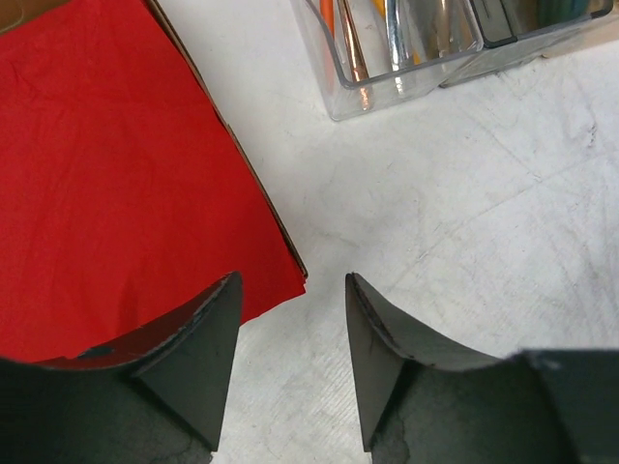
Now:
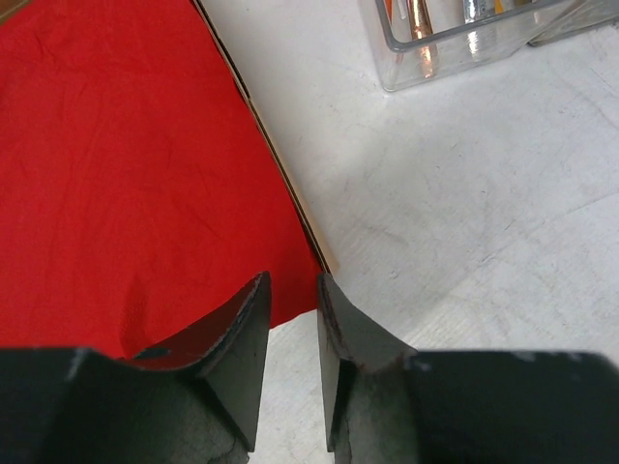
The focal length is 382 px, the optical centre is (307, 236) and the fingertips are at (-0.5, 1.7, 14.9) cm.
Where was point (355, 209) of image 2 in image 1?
[313, 219]
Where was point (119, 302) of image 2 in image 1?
[109, 308]
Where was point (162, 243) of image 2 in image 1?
[149, 251]
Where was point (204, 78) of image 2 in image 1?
[184, 107]
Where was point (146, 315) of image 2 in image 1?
[138, 317]
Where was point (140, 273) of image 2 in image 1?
[131, 279]
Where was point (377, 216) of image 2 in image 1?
[332, 224]
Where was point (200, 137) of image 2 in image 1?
[181, 157]
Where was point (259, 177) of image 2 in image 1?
[240, 190]
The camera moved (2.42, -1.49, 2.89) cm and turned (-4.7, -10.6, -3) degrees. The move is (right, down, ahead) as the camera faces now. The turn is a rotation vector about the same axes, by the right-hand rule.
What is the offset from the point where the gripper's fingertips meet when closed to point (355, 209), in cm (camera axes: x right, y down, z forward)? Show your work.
Same point in image 1: (313, 219)
Lens distortion: small
Without the rotation = (313, 219) rotated by (4.7, 10.6, 3) degrees = (387, 189)
Shift in x = 387 - 355 = 32 px
Pixels from centre = 387 - 307 = 80 px
Depth = (focal length · move right - pixels from centre · move ahead) / shift = (382 · 2.42 - 80 · 2.89) / 32 = (924.44 - 231.2) / 32 = 693.24 / 32 = 21.7 cm
Right of the camera = (x - centre x) · depth / focal length = (355 - 307) · 21.7 / 382 = 2.7 cm
Down from the camera = (y - centre y) · depth / focal length = (209 - 236) · 21.7 / 382 = -1.5 cm
Offset = (right, down, depth) - fingertips = (2.7, -1.5, 21.7) - (-0.5, 1.7, 14.9) = (3.2, -3.2, 6.8) cm
Between the fingers? no
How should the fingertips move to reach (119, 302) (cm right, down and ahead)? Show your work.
Same point in image 1: (109, 308)
Lens distortion: small
Without the rotation = (109, 308) rotated by (4.7, 10.6, 3) degrees = (191, 264)
Shift in x = 191 - 119 = 72 px
Pixels from centre = 191 - 307 = -116 px
Depth = (focal length · move right - pixels from centre · move ahead) / shift = (382 · 2.42 - (-116) · 2.89) / 72 = (924.44 - (-335.24)) / 72 = 1259.68 / 72 = 17.5 cm
Right of the camera = (x - centre x) · depth / focal length = (119 - 307) · 17.5 / 382 = -8.6 cm
Down from the camera = (y - centre y) · depth / focal length = (302 - 236) · 17.5 / 382 = 3.0 cm
Offset = (right, down, depth) - fingertips = (-8.6, 3.0, 17.5) - (-0.5, 1.7, 14.9) = (-8.1, 1.3, 2.6) cm
Between the fingers? no
